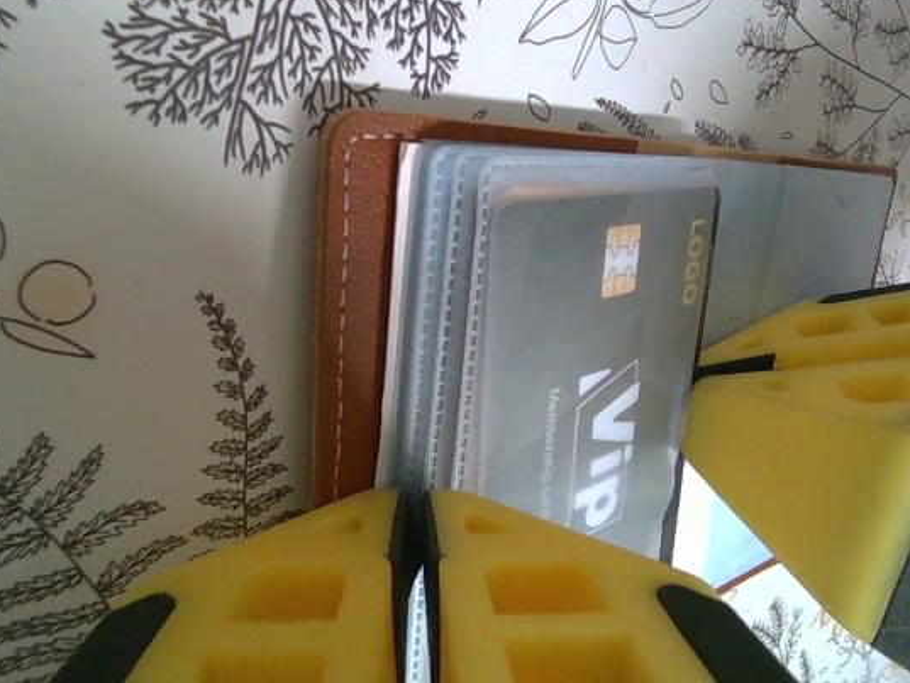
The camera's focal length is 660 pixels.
Q: How far must you still advance to be level with the leather cover at <355, 310> in mm?
A: 7 millimeters ahead.
Q: How far must the end effector move forward until its tips are level with the dark grey credit card at <583, 327> in mm?
A: Still 23 millimeters.
Q: What vertical jog, in the tool frame, puts the fingertips in line with the leather cover at <355, 310> in mm?
A: Looks like 30 millimeters up.
Q: Left or right: where is the dark grey credit card at <583, 327> relative to the jaws?
A: Right, as far as I can tell.
Q: In the wrist camera image, does the gripper need to move up or down to point straight at the dark grey credit card at <583, 327>?
A: I'd say up.
Q: How far left or right should I steer the arm to line up with the leather cover at <355, 310> in mm?
A: 8 millimeters left, more or less.
